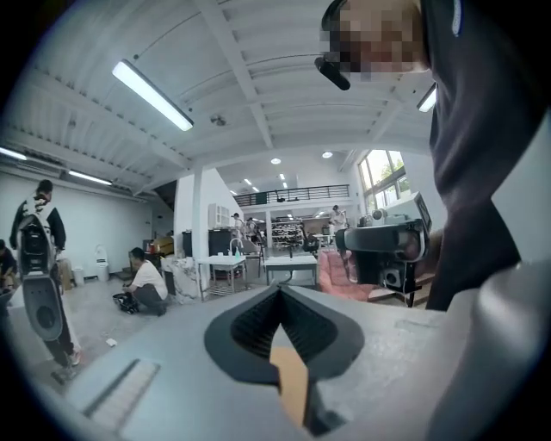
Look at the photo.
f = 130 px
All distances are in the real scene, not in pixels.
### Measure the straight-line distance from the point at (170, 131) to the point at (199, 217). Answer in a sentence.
A string stretched from the point at (170, 131) to the point at (199, 217) would measure 1.64 m.

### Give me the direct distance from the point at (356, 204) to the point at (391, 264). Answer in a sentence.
Measured in 3D, the distance from the point at (356, 204) to the point at (391, 264) is 6.83 m.

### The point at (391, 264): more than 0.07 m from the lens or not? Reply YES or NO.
YES.

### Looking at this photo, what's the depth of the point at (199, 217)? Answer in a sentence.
As far as I can tell, the point at (199, 217) is 2.29 m from the camera.

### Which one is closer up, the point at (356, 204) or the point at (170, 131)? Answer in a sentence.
Checking the point at (356, 204) against the point at (170, 131), the one with less depth is the point at (170, 131).

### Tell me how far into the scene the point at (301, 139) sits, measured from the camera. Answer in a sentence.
From the viewpoint of this photo, the point at (301, 139) is 2.08 m away.

